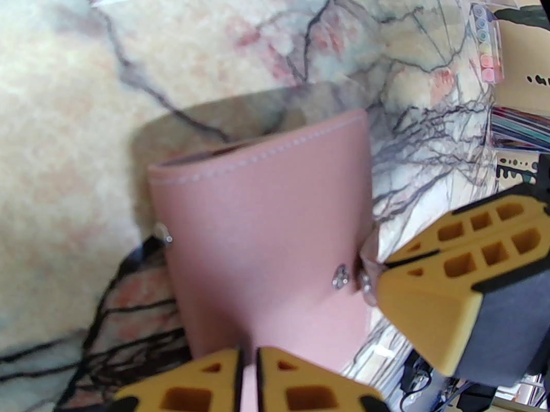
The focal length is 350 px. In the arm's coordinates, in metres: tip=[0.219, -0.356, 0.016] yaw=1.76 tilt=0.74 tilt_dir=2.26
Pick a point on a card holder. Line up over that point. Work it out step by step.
Card holder: at (260, 224)
Spot straight below the gripper: (211, 334)
Offset right in the picture: about 0.003 m
Offset up in the picture: about 0.038 m
Picture right, in the arm's axes = (cos(yaw), sin(yaw)) = (cos(1.76), sin(1.76)) = (-0.188, 0.982)
Picture up, in the arm's axes = (-sin(yaw), cos(yaw)) = (-0.982, -0.188)
Move = offset right * picture right + offset up * picture up = 0.003 * (-0.188, 0.982) + 0.038 * (-0.982, -0.188) = (-0.038, -0.004) m
New position = tip + move = (0.219, -0.356) + (-0.038, -0.004) = (0.181, -0.360) m
Length of the move = sqrt((-0.038)^2 + (-0.004)^2) = 0.038 m
Lined up before moving (within 0.02 m)? 0.038 >= 0.02, so no
